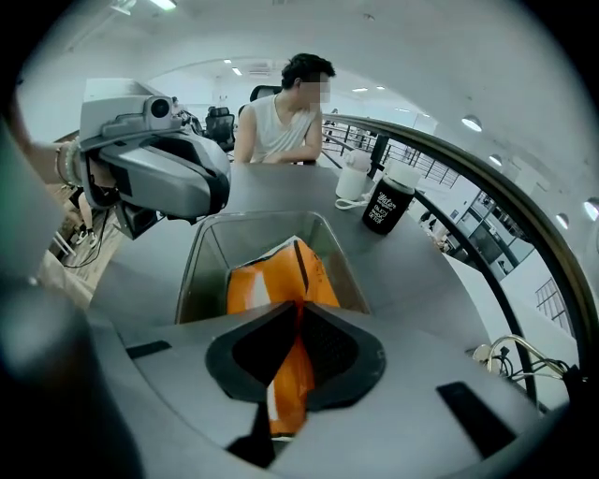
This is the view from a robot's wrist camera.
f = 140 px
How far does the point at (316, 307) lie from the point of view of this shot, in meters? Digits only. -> 0.098
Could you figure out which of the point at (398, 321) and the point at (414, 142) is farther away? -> point at (414, 142)
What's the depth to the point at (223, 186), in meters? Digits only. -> 0.071
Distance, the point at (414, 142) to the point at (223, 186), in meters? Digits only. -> 0.714
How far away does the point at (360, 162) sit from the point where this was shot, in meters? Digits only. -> 0.317
